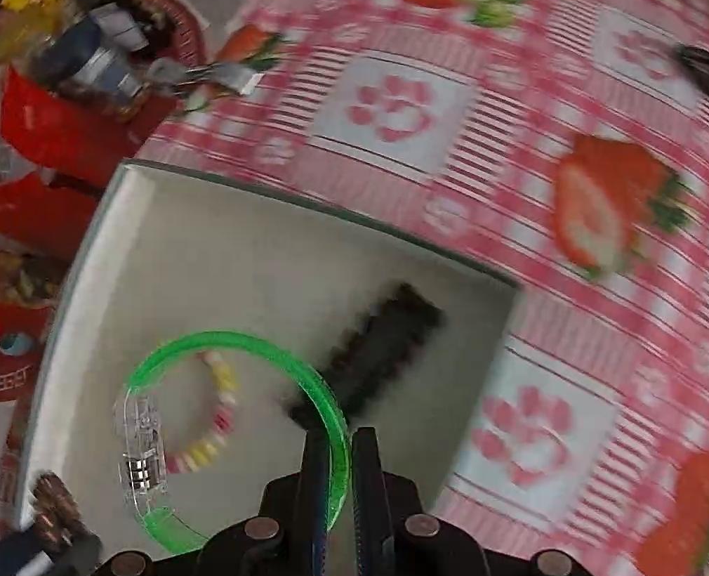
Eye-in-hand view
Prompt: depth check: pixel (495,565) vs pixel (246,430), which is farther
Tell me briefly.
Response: pixel (246,430)

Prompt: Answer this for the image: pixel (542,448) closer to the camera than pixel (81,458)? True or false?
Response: true

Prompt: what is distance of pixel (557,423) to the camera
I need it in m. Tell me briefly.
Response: That's 0.175 m.

